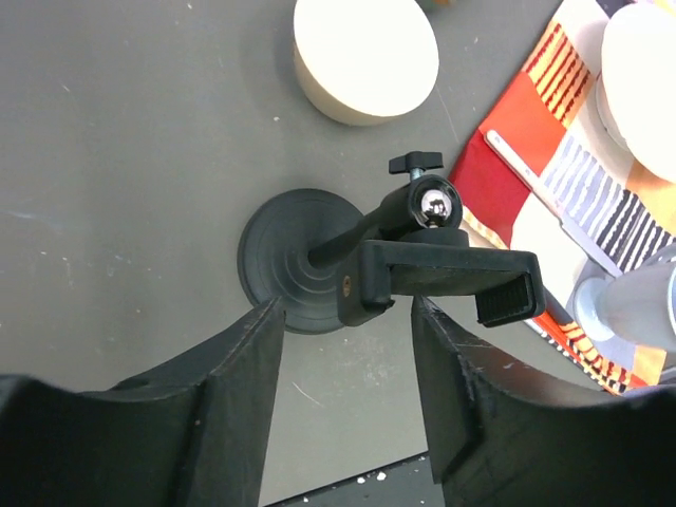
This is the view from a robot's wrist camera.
What depth would a depth sensor at the camera report for the spot at pixel x=223, y=382? Use centimetres. Answer: about 7.8 centimetres
Is the spot at pixel x=280, y=63 out past 10 centimetres from the camera? Yes or no? Answer: yes
What's the camera's distance to the spot at pixel x=143, y=93? Use centimetres. Answer: about 29.5 centimetres
Let me know the depth of the spot at pixel x=189, y=231. Use centimetres. Answer: about 29.4 centimetres
Between the spot at pixel x=239, y=444 and the spot at pixel x=316, y=394, what's the distance? Use centimetres. Answer: about 23.3 centimetres
Camera-to-spot at pixel x=217, y=162 range? Use centimetres. Answer: about 30.8 centimetres
